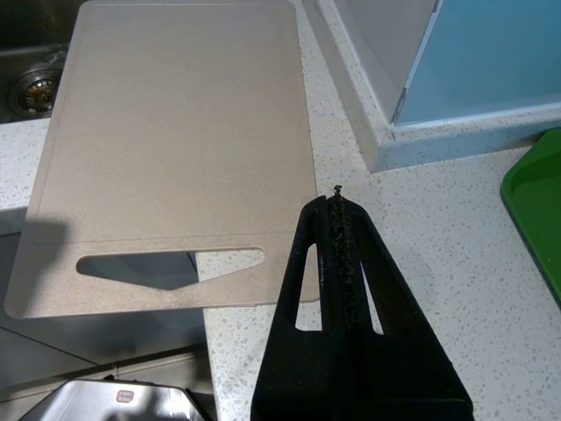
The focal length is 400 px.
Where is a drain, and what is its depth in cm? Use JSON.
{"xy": [33, 90], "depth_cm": 71.3}
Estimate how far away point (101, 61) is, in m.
0.431
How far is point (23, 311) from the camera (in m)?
0.309
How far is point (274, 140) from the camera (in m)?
0.392
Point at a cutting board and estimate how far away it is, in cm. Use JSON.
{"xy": [176, 166], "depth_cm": 37.4}
